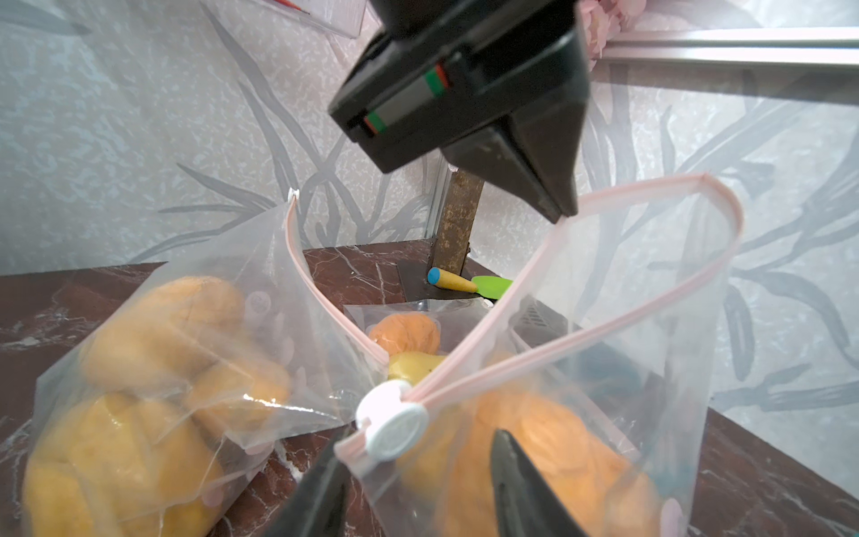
**Suppose a radar at the camera lens pinged once. Would the echo off the wrinkled orange potato near (404, 332) arrive before the echo off the wrinkled yellow potato near (153, 345)?**
no

**Sweeping across the picture rightward, which of the wrinkled orange potato near (404, 332) or the wrinkled yellow potato near (153, 345) gets touched last?**
the wrinkled orange potato

**If a cloth were dragged sideways across the view toward the left, which would be the final one it met, the wrinkled orange potato near (404, 332) or the wrinkled yellow potato near (153, 345)?**
the wrinkled yellow potato

**Using a heat-style depth colormap where near is light and far is dark, would the wrinkled yellow potato near (153, 345) or the wrinkled orange potato near (404, 332) be the lighter patch? Answer the wrinkled yellow potato near (153, 345) or the wrinkled orange potato near (404, 332).**
the wrinkled yellow potato

